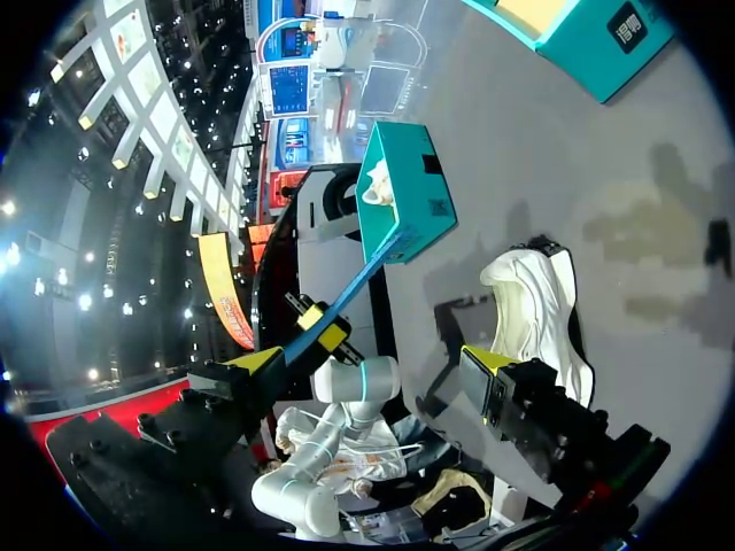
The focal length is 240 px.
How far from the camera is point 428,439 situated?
3.929ft

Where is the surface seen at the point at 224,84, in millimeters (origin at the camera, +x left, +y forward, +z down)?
(4785, 5151, -5814)

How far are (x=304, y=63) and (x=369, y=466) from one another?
287.71 inches

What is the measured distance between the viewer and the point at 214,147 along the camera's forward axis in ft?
19.005

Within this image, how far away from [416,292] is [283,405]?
8.134ft

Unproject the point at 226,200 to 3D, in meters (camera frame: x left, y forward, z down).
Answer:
(4.611, 6.552, -2.017)

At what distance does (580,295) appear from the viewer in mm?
230

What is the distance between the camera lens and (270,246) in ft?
8.747

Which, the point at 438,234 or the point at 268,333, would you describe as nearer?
the point at 438,234

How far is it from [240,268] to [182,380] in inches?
143.16

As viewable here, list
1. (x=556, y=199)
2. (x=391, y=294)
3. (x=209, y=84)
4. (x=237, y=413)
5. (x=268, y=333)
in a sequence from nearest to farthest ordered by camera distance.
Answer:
(x=237, y=413) → (x=556, y=199) → (x=391, y=294) → (x=268, y=333) → (x=209, y=84)

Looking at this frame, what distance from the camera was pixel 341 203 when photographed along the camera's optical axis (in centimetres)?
295.3

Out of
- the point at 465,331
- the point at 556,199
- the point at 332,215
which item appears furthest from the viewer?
the point at 332,215

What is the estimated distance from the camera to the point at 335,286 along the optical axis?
275.0 centimetres

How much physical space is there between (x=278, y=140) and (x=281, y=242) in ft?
18.559

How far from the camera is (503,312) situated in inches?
11.31

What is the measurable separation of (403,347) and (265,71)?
7.262 m

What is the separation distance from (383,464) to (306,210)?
269.5 cm

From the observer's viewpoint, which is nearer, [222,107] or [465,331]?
[465,331]

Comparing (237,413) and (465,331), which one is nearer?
(237,413)

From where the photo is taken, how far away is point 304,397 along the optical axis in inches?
94.62

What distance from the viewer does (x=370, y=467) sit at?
100.5 cm

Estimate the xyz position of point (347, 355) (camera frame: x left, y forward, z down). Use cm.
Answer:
(3.3, 30.2, 12.0)
